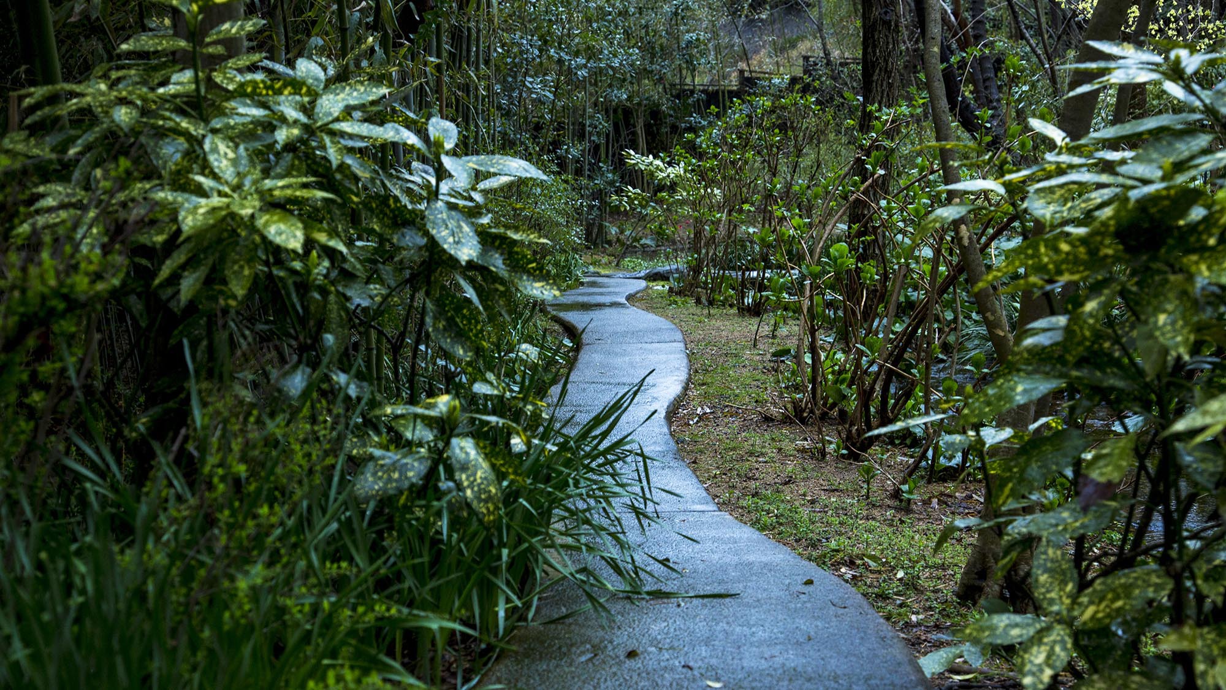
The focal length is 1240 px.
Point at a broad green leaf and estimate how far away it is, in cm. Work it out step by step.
Location: (1144, 127)
Endpoints: (1085, 138), (1203, 116)
Apparent span = √((1203 − 1085)² + (138 − 116)²) = 120 px
Actual span ≈ 13.8 cm
Depth = focal length × actual span / apparent span = 1240 × 13.8 / 120 = 142.6 cm
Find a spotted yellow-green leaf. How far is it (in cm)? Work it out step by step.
Location: (1009, 394)
Endpoints: (962, 413), (1059, 378)
Apparent span = √((1059 − 962)² + (413 − 378)²) = 103 px
Actual span ≈ 12.1 cm
Depth = focal length × actual span / apparent span = 1240 × 12.1 / 103 = 145.7 cm
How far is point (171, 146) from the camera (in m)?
1.613
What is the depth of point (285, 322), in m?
1.861
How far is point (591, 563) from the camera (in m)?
2.164
